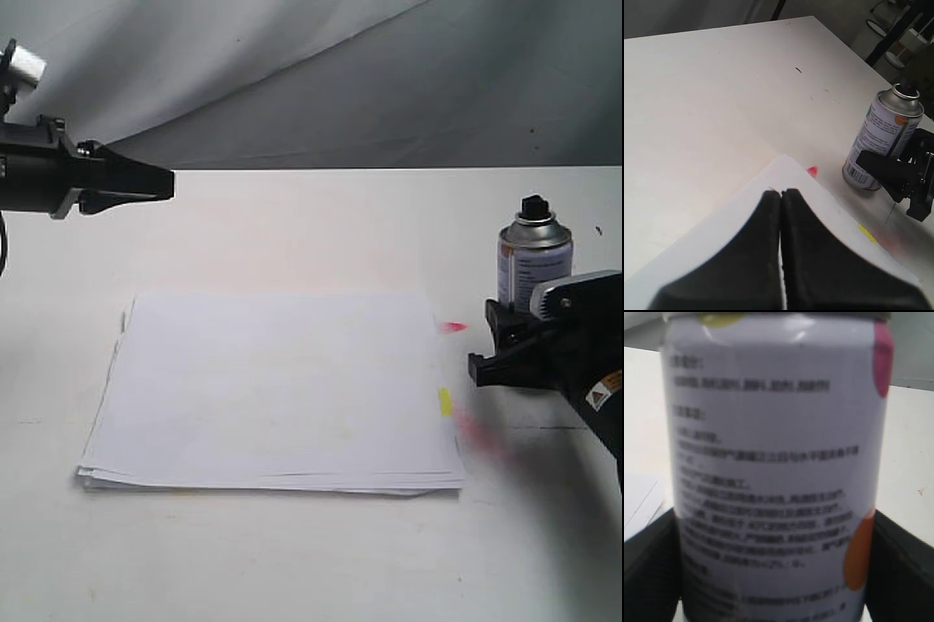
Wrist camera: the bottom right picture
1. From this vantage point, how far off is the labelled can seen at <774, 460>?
approx. 6.9 centimeters
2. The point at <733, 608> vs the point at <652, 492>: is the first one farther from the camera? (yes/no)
no
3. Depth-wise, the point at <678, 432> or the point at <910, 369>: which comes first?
the point at <678, 432>
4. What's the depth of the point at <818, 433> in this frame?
approx. 7.0 centimeters
